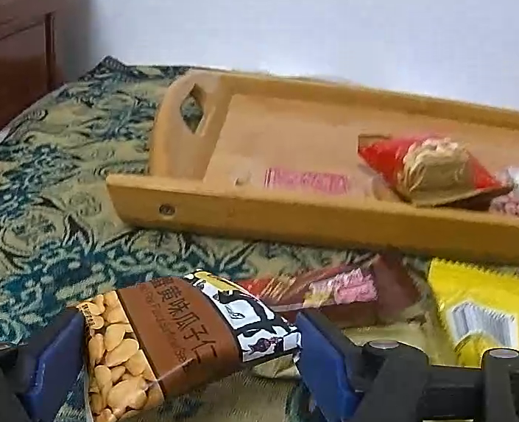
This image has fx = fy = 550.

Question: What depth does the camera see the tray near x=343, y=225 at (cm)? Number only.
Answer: 26.7

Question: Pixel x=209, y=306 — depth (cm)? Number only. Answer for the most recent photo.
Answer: 15.1

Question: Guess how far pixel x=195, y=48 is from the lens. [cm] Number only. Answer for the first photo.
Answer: 67.5

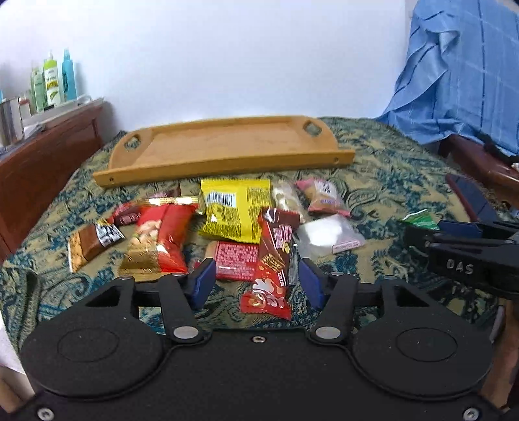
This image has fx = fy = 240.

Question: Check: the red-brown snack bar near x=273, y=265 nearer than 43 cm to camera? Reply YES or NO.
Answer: YES

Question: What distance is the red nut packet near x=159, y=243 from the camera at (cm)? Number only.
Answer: 17.1

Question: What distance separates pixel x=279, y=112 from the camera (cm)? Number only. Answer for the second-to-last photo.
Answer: 44.8

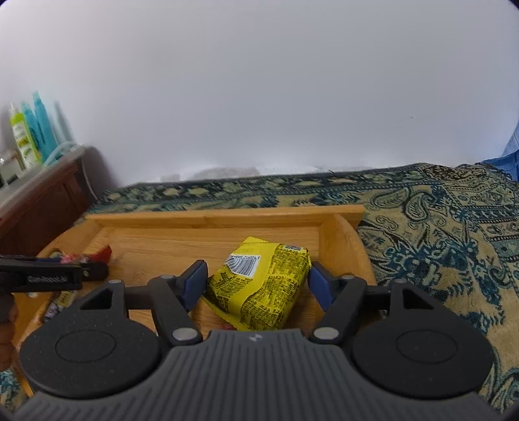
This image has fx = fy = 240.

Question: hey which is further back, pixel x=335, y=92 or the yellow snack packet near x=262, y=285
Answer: pixel x=335, y=92

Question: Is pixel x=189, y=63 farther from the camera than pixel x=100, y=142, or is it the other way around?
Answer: pixel x=100, y=142

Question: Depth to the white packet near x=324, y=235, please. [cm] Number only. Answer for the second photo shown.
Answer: 20.3

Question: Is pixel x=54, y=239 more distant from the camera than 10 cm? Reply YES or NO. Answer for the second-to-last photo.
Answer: YES

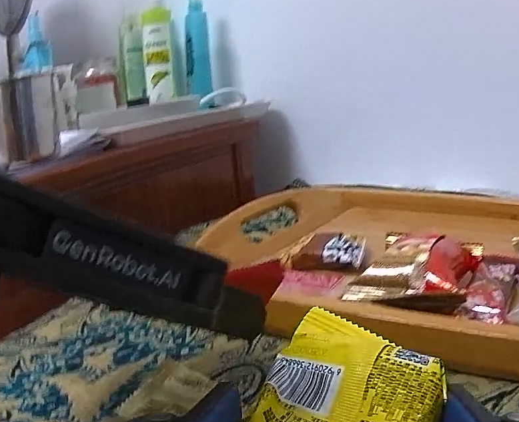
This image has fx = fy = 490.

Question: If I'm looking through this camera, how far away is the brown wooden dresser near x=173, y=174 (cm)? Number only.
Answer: 58.2

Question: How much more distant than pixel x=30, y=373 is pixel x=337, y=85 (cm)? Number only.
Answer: 41.2

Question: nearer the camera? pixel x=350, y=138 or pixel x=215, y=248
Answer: pixel x=215, y=248

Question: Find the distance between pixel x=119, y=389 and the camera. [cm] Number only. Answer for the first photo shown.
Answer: 13.1

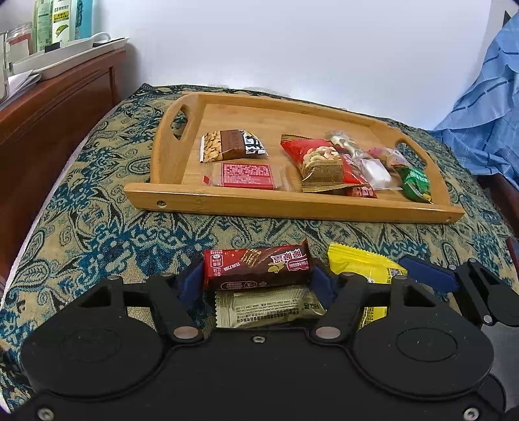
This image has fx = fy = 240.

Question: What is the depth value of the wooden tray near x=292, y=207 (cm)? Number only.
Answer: 19.7

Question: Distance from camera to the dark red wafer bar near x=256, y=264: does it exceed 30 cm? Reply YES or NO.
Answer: NO

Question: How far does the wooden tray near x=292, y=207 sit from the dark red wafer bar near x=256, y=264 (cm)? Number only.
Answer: 7.7

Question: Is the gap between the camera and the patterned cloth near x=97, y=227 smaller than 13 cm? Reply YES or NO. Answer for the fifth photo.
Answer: NO

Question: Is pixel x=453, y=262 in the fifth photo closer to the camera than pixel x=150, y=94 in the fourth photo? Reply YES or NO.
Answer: YES

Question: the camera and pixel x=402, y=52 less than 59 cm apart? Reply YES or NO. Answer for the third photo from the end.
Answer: YES

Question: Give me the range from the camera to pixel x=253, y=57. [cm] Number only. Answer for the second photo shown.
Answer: 61.7

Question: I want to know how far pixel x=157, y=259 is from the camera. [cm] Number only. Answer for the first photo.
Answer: 26.0

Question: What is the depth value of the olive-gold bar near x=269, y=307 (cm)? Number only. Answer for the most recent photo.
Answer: 13.9

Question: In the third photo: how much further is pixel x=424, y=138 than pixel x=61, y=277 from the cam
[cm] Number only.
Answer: 20.1

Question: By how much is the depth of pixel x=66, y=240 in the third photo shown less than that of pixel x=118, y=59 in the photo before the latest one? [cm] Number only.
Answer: 53.8

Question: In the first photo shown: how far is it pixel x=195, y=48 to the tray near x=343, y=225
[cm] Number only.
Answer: 47.6

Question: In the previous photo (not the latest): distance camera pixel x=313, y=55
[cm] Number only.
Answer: 70.9

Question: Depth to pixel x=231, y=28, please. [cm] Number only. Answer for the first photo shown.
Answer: 66.2

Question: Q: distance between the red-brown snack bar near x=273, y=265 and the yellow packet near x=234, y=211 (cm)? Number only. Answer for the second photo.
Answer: 7.3

